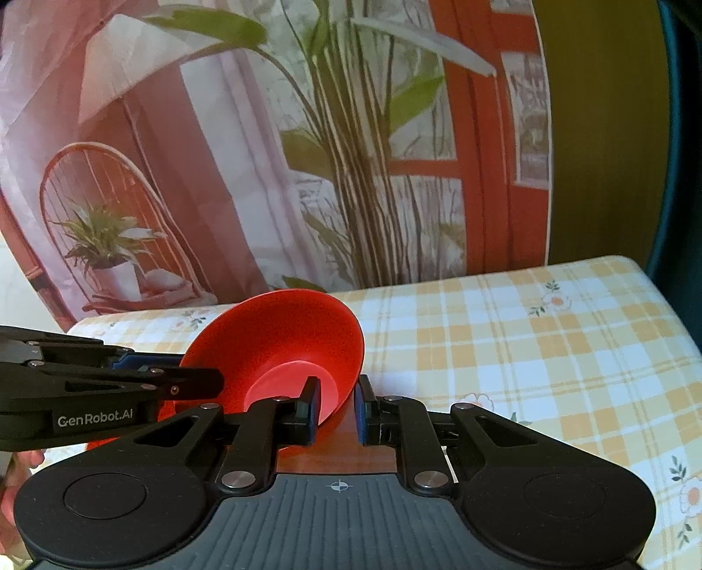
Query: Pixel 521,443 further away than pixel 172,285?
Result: No
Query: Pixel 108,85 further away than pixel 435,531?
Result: Yes
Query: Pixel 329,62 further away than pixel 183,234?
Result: No
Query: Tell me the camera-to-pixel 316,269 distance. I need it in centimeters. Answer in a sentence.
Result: I'd say 46.0 cm.
